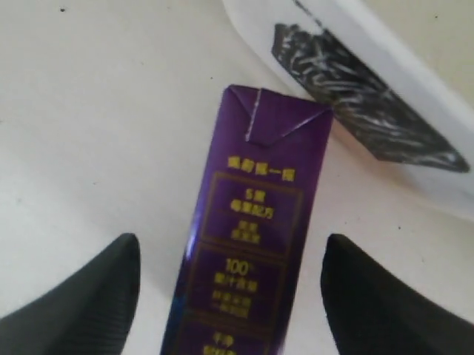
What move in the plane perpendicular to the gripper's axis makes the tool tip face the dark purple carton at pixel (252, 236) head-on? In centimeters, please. 0.5 right, 1.9 up
